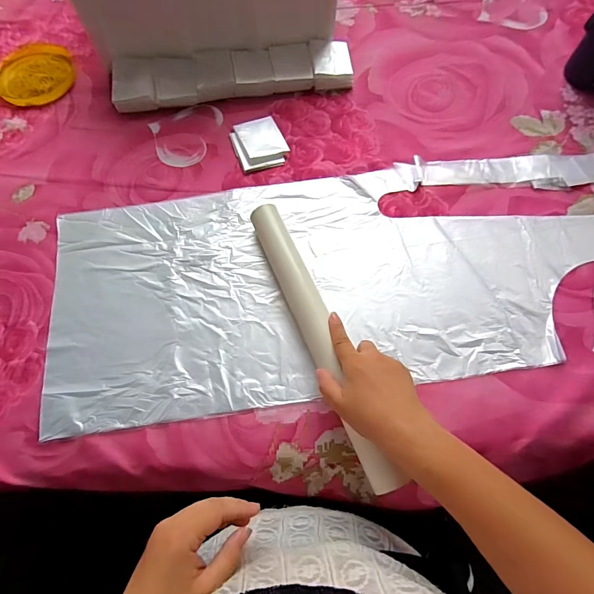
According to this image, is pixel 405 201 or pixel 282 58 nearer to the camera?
pixel 405 201

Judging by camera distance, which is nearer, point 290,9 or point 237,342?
point 237,342

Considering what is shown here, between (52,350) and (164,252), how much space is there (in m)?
0.183

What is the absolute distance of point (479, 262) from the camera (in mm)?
478

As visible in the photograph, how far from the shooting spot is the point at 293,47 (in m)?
0.611

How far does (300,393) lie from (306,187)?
29.3 centimetres

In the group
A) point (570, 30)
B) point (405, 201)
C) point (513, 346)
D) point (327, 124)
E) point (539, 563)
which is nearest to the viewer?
point (539, 563)

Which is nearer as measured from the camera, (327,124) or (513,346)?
(513,346)

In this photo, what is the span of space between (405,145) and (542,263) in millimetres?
251

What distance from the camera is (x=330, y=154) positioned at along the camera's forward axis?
555 millimetres

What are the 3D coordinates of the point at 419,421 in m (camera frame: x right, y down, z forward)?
(0.106, 0.109, 0.319)

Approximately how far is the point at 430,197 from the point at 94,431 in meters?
0.520

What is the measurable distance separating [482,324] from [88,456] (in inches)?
19.10

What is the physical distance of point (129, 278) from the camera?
0.489 meters

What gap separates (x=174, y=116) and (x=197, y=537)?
585mm

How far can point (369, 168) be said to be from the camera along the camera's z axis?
1.774ft

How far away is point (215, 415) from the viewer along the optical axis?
1.356 feet

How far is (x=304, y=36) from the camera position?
604 mm

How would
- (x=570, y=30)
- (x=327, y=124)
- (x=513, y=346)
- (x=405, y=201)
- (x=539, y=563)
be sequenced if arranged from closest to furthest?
(x=539, y=563) → (x=513, y=346) → (x=405, y=201) → (x=327, y=124) → (x=570, y=30)

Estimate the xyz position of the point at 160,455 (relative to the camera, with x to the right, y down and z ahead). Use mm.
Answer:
(-153, 177, 401)

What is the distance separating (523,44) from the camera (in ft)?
2.053

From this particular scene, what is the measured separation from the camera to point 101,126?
58.2 cm

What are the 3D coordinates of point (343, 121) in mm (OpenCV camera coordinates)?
(73, -274, 582)
